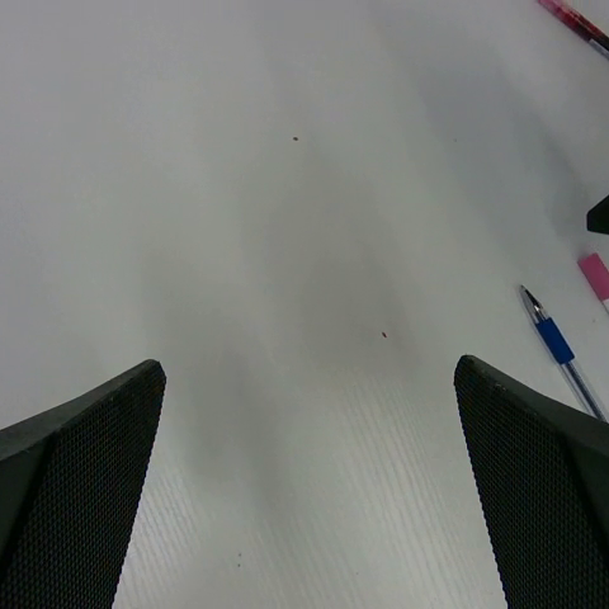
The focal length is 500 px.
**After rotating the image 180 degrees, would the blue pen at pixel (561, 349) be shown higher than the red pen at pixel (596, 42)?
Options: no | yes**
yes

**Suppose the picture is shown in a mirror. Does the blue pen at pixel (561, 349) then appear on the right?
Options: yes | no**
no

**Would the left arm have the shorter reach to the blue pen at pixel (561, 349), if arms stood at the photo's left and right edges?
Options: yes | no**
no

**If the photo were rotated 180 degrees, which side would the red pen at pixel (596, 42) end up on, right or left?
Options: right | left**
left

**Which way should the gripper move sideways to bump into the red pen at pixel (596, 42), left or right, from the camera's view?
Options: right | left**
right

